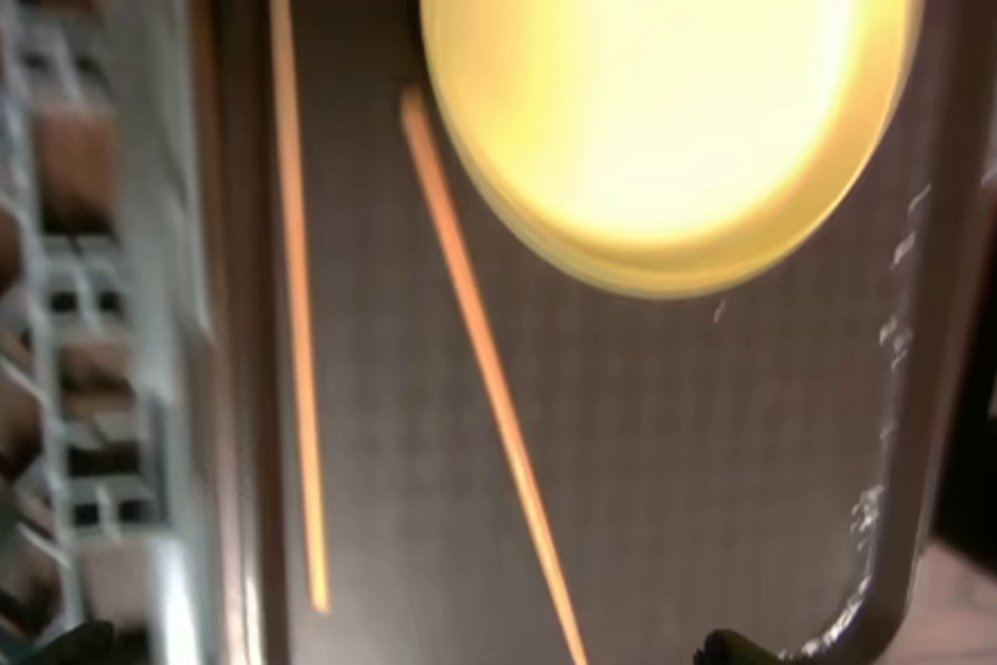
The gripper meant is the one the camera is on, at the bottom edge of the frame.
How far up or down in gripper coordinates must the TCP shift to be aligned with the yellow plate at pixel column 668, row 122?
4.8 centimetres up
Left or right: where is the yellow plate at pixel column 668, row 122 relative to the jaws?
Right
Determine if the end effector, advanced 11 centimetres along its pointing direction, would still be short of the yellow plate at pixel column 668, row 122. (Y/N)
Y
